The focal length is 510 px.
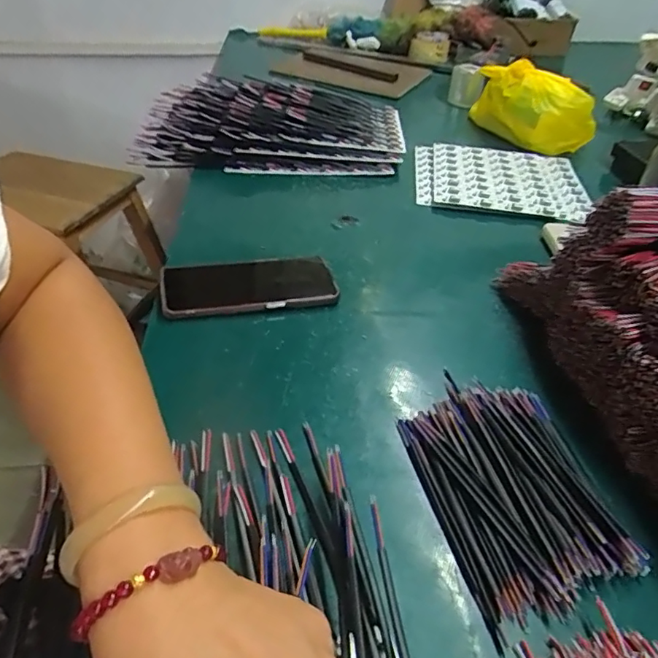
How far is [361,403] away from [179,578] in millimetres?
224

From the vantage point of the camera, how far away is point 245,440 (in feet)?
1.178

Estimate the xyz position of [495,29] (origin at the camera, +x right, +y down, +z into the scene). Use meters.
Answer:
(0.372, -0.669, 1.144)

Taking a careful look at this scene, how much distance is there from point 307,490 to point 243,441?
0.188 ft

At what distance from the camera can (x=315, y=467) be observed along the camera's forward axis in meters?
0.350

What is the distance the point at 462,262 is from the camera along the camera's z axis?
697 mm

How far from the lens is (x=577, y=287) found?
41.8 cm

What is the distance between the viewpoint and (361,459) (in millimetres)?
361

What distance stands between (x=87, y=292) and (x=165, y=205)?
1.120 metres

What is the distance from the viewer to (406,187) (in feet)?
2.322

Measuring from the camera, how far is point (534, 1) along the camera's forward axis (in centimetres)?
117.7

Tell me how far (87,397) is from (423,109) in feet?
2.943

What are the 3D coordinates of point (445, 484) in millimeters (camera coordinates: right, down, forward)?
(78, 104, 343)

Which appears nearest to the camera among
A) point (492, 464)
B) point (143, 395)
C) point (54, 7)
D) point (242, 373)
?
point (143, 395)

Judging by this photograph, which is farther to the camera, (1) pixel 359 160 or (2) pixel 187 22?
(2) pixel 187 22

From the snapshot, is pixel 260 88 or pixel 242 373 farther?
pixel 260 88

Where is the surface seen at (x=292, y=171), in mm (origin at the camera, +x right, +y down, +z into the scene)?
(-51, -222, 722)

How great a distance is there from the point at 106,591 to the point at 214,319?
0.951ft

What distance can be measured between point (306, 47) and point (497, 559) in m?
1.192

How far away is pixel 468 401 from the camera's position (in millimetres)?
396

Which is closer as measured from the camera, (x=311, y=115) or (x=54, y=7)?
(x=311, y=115)

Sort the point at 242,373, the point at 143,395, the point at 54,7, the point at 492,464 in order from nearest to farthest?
the point at 143,395, the point at 492,464, the point at 242,373, the point at 54,7

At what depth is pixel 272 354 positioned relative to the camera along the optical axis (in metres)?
0.437
